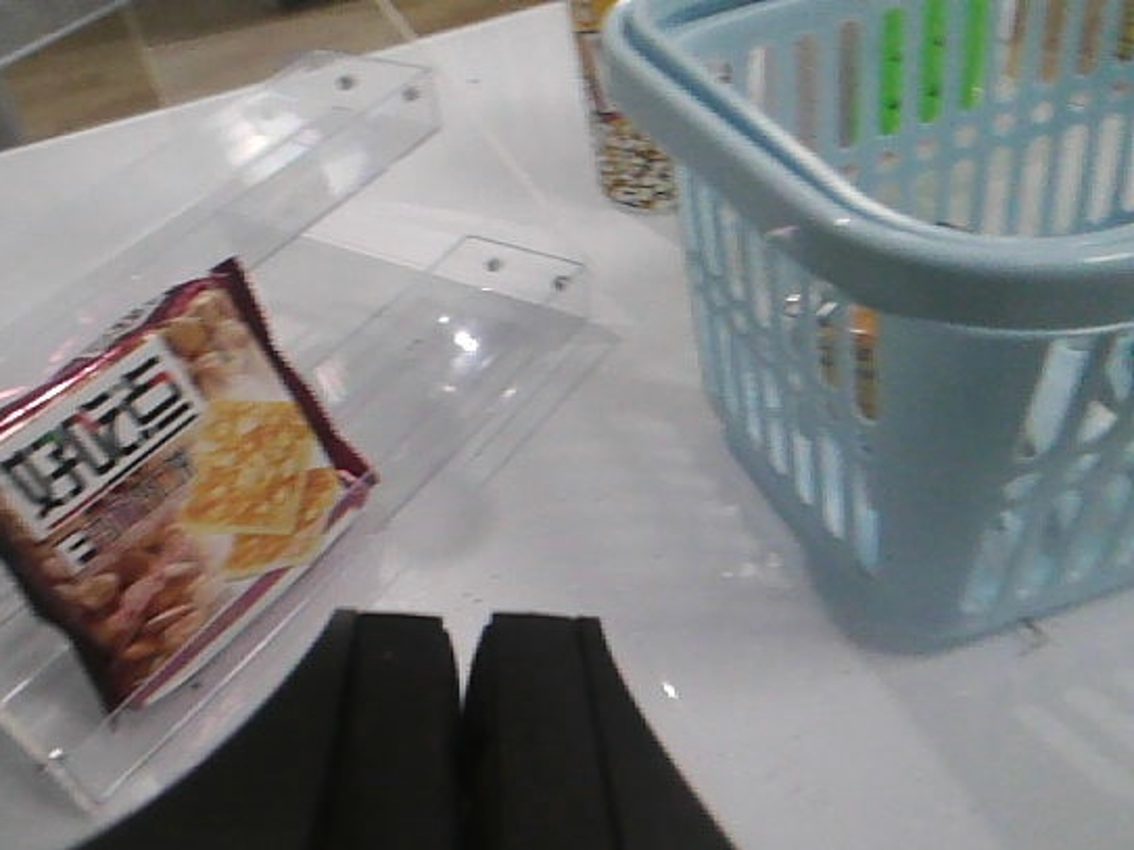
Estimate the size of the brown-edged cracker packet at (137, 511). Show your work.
Actual size ≈ 13.5 cm
Endpoints: (26, 591), (308, 390)
Apparent size = √((308 − 26)² + (591 − 390)²) = 346 px
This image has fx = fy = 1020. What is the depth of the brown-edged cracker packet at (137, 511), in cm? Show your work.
Depth = focal length × actual size / apparent size = 1020 × 13.5 / 346 = 39.8 cm
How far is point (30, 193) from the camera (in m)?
0.783
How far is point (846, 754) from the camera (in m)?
0.348
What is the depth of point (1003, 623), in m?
0.364
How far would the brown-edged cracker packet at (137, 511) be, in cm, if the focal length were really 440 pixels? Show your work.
Depth = focal length × actual size / apparent size = 440 × 13.5 / 346 = 17.2 cm
